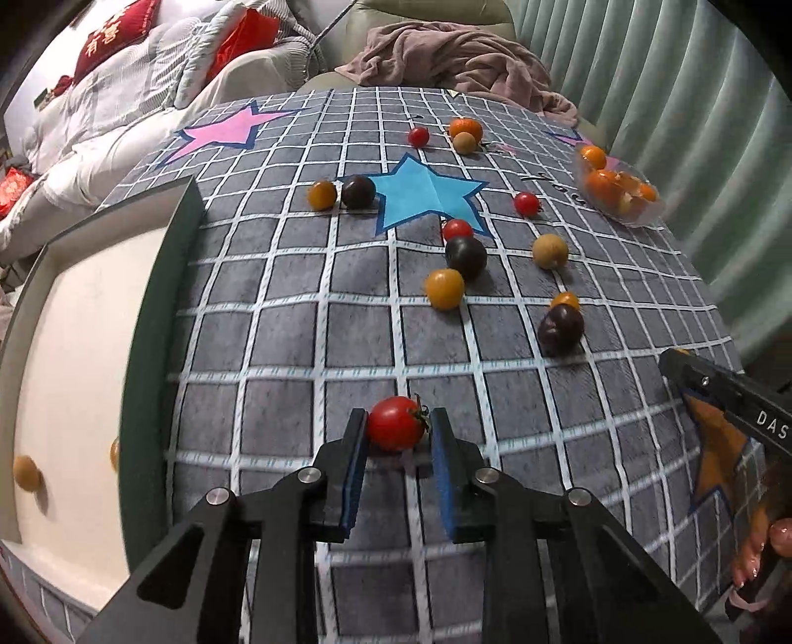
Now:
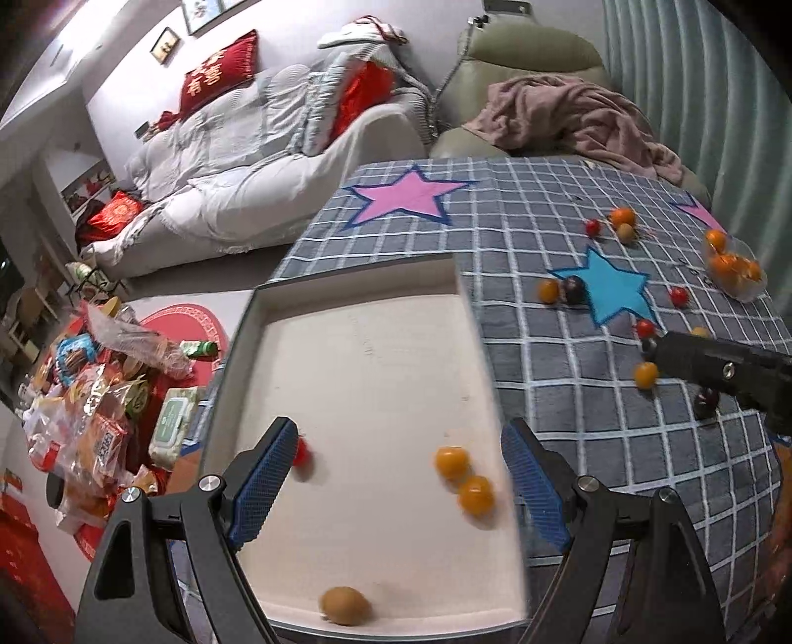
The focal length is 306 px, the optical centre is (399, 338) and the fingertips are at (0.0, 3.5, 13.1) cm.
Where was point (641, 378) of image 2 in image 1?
[435, 291]
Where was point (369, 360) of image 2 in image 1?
[95, 302]
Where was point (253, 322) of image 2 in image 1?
[42, 278]
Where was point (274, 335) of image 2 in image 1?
[55, 287]
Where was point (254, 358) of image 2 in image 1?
[40, 313]
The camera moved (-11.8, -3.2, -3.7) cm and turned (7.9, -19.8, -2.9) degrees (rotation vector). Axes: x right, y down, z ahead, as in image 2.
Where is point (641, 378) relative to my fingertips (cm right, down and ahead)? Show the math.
In image 1: (435, 291)
Lens distortion: too large to triangulate
Estimated depth ≈ 18.3 cm
Right of the camera ≈ 18.9 cm
Down from the camera ≈ 3.1 cm
Offset = (right, down, depth) - fingertips = (18.9, 3.1, 18.3) - (0.0, 3.5, 13.1) = (18.9, -0.4, 5.2) cm
Between the fingers? no
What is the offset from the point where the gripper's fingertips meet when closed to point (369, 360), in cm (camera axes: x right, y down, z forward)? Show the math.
In image 1: (95, 302)
Lens distortion: too large to triangulate
Estimated depth ≈ 25.0 cm
Right of the camera = (x - centre x) × depth / focal length = (369 - 399) × 25.0 / 306 = -2.5 cm
Down from the camera = (y - centre y) × depth / focal length = (360 - 338) × 25.0 / 306 = 1.8 cm
Offset = (right, down, depth) - fingertips = (-2.5, 1.8, 25.0) - (0.0, 3.5, 13.1) = (-2.5, -1.7, 11.9) cm
Between the fingers? no
